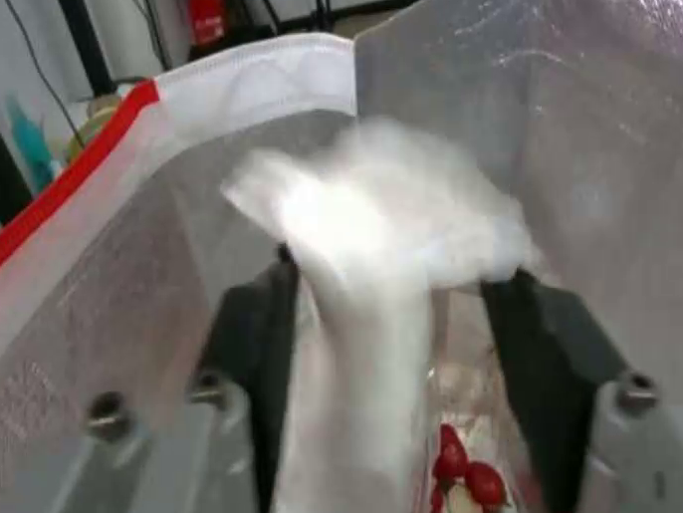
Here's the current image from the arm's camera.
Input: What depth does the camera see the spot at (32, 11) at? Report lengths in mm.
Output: The depth is 1117 mm.
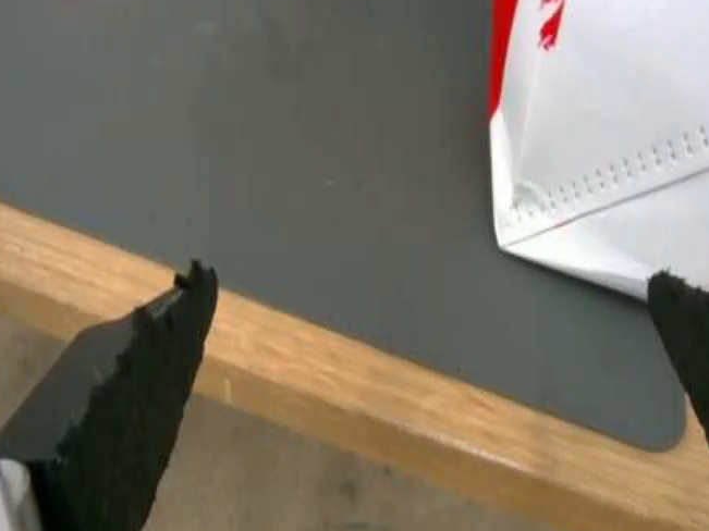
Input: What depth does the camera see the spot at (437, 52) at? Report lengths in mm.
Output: The depth is 323 mm.
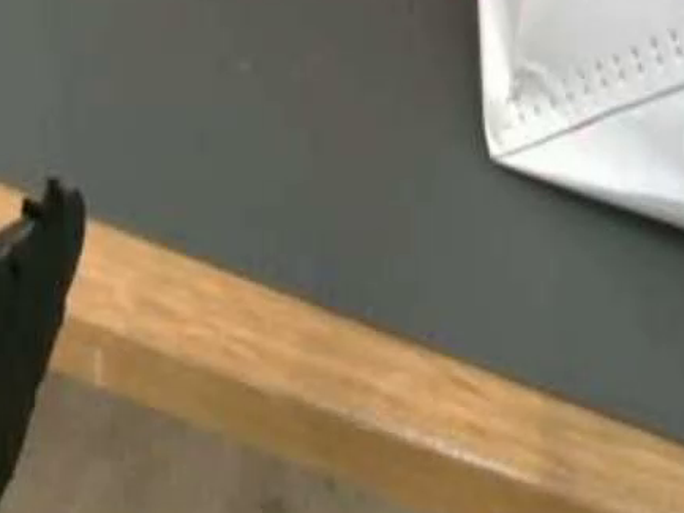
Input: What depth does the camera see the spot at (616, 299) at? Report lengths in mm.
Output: The depth is 214 mm.
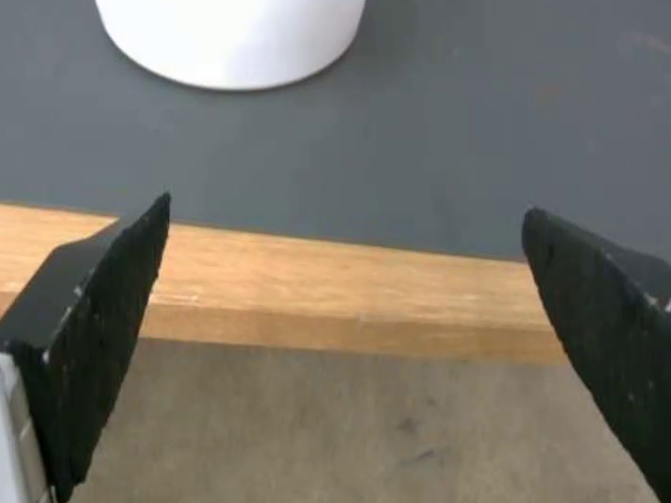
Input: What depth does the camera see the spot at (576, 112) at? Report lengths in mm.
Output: The depth is 323 mm.
